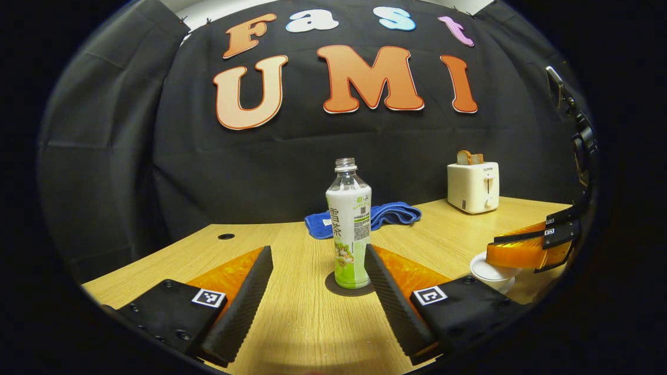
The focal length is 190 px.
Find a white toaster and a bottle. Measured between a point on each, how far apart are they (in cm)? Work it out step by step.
White toaster: pixel (471, 178), depth: about 42.8 cm
Bottle: pixel (348, 193), depth: about 23.1 cm
Gap in the image plane: about 43.3 cm
Depth gap = 42.8 - 23.1 = 19.7 cm
Total distance = sqrt(gap in the image plane^2 + depth gap^2) = sqrt(43.3^2 + 19.7^2) = 47.6 cm
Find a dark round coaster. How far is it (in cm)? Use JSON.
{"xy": [332, 285], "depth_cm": 25.8}
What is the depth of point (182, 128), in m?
0.609
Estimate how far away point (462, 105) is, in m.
0.560
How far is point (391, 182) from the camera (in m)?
0.630
